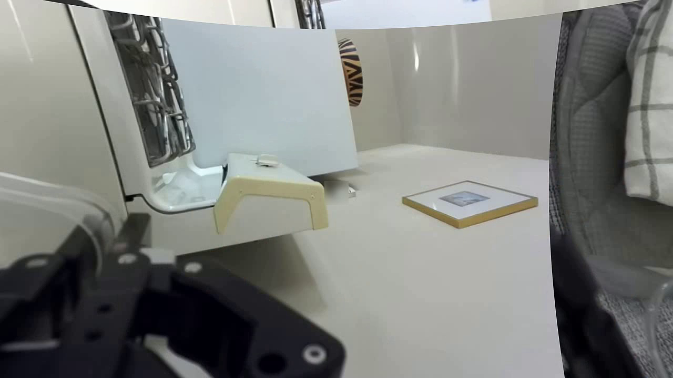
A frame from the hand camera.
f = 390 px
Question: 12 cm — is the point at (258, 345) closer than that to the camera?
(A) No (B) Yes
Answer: B

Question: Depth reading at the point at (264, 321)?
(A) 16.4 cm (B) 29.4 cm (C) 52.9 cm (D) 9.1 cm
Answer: D

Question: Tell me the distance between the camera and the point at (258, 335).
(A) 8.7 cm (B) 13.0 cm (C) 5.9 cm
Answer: A

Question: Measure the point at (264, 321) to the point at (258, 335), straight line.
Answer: 0.4 cm

